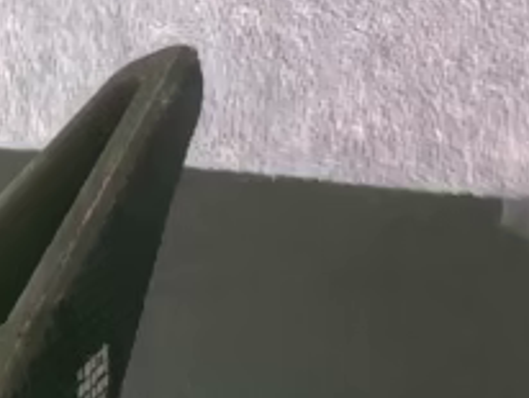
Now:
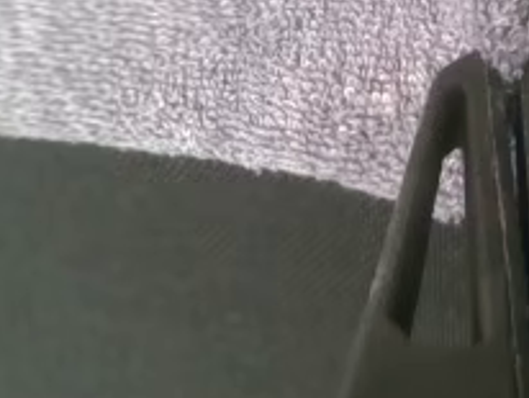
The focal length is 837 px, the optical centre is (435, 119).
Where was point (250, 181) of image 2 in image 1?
[260, 192]
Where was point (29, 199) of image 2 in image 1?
hidden
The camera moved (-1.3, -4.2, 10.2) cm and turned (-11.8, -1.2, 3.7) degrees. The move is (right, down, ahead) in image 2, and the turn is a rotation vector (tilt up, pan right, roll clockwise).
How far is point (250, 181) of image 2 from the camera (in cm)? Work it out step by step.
In image 1: (260, 192)
Lens distortion: small
With the camera's turn undone = (260, 192) rotated by (11.8, 1.2, -3.7) degrees = (277, 30)
Shift in y = 30 − 181 = -151 px
Pixels from centre = 30 − 119 = -89 px
Depth = (focal length × move down − pixels from centre × move ahead) / shift = (837 × (-4.2) − (-89) × 10.2) / (-151) = (-3515.4 − (-907.8)) / (-151) = -2607.6 / (-151) = 17.3 cm
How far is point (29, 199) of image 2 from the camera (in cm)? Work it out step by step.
In image 1: hidden, so can't triangulate
Estimated depth ≈ 19.9 cm
